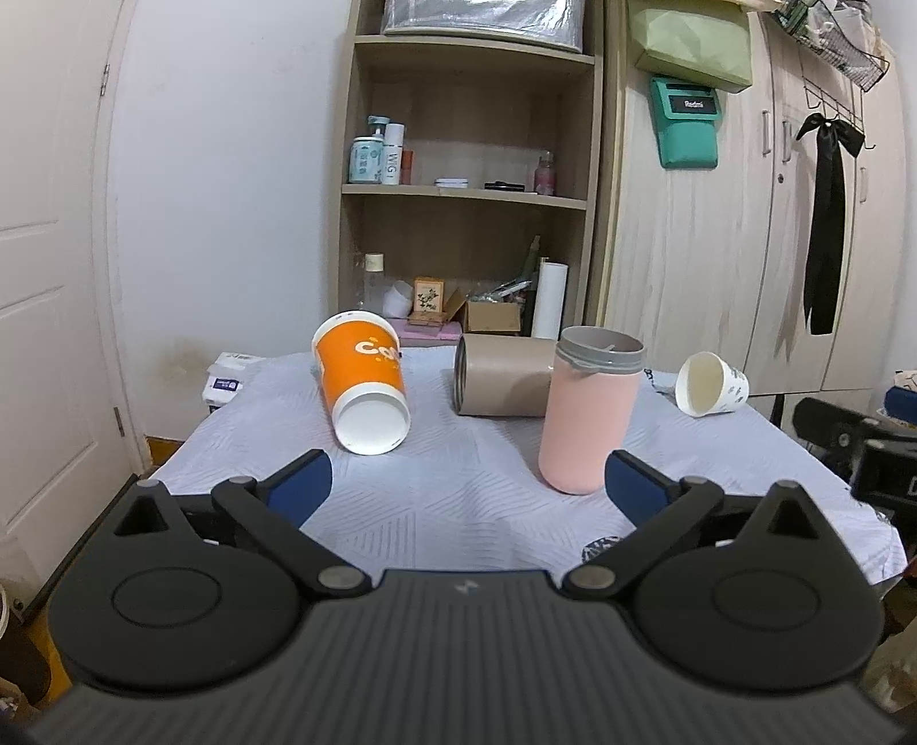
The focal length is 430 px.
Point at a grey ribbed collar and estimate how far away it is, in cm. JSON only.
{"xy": [600, 360], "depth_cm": 25.6}
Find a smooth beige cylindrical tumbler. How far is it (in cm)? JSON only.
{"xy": [502, 376], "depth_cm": 37.6}
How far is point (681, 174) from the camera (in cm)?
68.2
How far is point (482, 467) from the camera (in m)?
0.321
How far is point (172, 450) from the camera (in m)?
1.248
